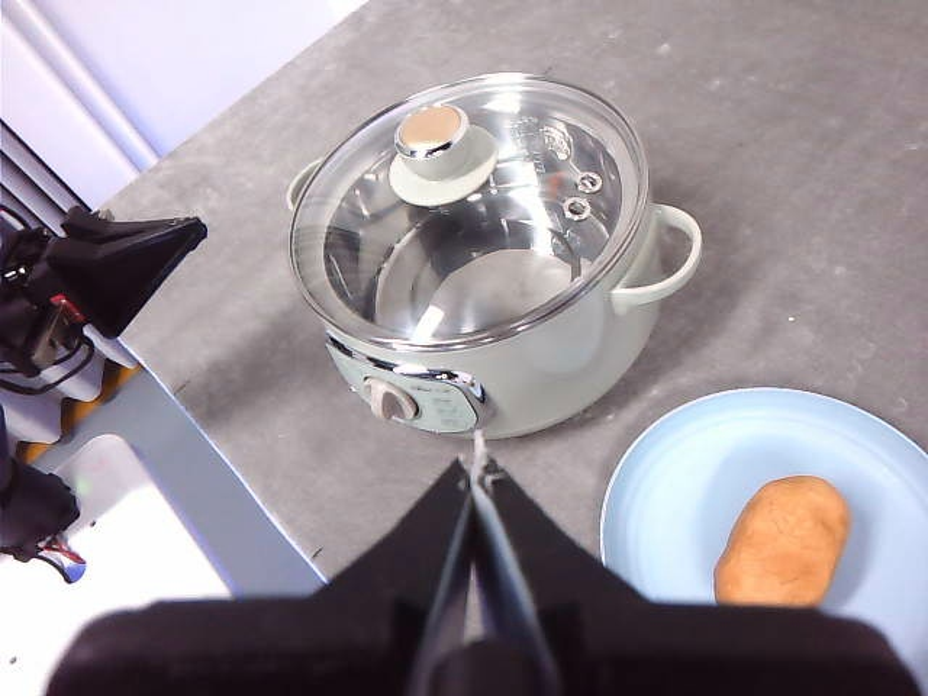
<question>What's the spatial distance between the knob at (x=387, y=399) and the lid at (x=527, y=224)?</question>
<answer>approximately 0.205 metres</answer>
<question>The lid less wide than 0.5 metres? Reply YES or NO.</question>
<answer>YES</answer>
